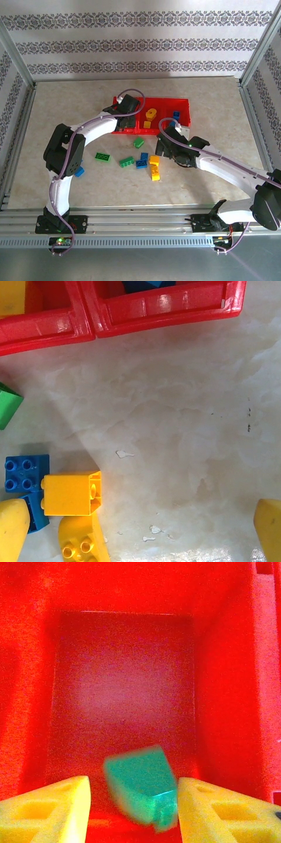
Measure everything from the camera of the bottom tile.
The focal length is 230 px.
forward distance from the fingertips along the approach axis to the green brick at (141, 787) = 0.012m
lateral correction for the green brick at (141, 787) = 0.004m to the right
